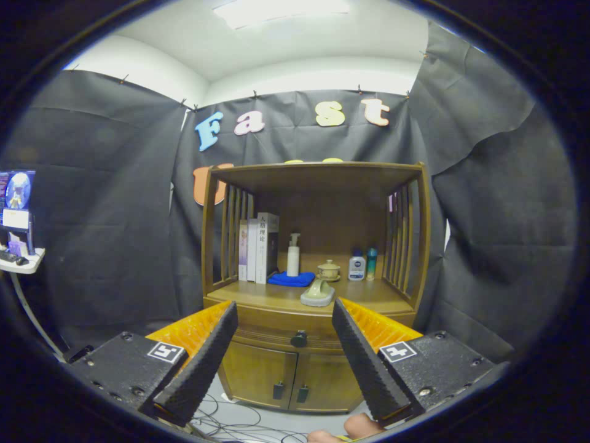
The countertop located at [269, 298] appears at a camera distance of 48.9 cm.
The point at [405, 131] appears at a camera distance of 108.0 cm.
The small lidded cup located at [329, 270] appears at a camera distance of 66.8 cm.
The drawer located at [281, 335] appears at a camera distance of 40.4 cm.
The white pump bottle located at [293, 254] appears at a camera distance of 73.3 cm.
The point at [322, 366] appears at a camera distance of 35.8 cm.
